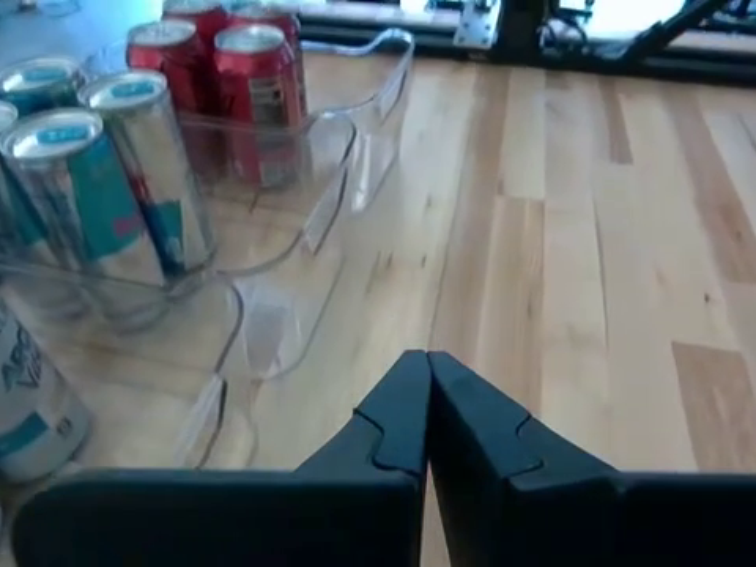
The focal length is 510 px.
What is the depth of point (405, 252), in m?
0.410
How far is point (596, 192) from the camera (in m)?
0.466
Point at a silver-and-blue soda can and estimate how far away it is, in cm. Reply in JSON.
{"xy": [57, 150], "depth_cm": 26.6}
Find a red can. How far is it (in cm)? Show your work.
Pixel: (254, 55)
Opposite edges: (228, 110), (298, 98)
Span in the image = sqrt((298 - 228)^2 + (110 - 98)^2) = 71 px
Actual span: about 5.9 cm
Distance from the camera = focal length * actual span / span in the image = 510 * 5.9 / 71 = 42.4 cm
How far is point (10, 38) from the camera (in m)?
2.754
